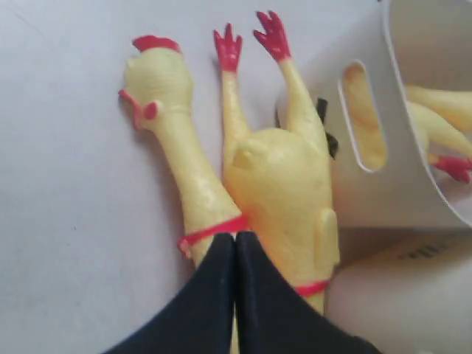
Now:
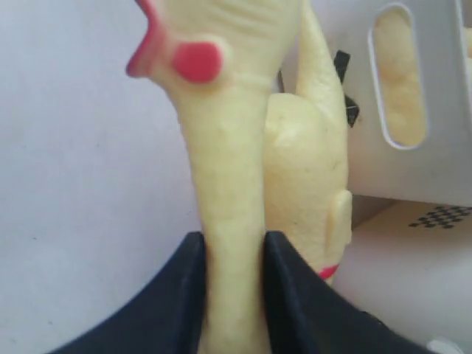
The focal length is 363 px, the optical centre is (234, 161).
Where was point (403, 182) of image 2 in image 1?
[379, 201]
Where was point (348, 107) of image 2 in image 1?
[329, 141]
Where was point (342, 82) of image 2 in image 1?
[323, 122]
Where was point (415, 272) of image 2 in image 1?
[400, 290]
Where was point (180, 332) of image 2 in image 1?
on the gripper
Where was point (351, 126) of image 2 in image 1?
[333, 158]
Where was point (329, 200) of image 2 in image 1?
[314, 214]
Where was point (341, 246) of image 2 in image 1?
[329, 262]
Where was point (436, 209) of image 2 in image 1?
[422, 244]
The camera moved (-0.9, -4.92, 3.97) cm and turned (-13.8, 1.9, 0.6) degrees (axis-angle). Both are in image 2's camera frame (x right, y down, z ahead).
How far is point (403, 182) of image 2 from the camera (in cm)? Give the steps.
In image 1: (379, 201)
Lens distortion: small
Corrected for the turn = (379, 201) rotated by (13.8, -1.9, -0.6) degrees = (366, 112)
Shift in y = 112 - 182 = -70 px
Pixels from centre = 112 - 161 = -49 px
Depth = (focal length · move down - pixels from centre · move ahead) / shift = (363 · (-4.92) - (-49) · 3.97) / (-70) = (-1785.96 - (-194.53)) / (-70) = -1591.43 / (-70) = 22.7 cm
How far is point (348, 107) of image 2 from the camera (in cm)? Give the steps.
In image 1: (329, 141)
Lens distortion: small
Corrected for the turn = (329, 141) rotated by (13.8, -1.9, -0.6) degrees = (319, 50)
Shift in y = 50 - 107 = -57 px
Pixels from centre = 50 - 161 = -111 px
Depth = (focal length · move down - pixels from centre · move ahead) / shift = (363 · (-4.92) - (-111) · 3.97) / (-57) = (-1785.96 - (-440.67)) / (-57) = -1345.29 / (-57) = 23.6 cm
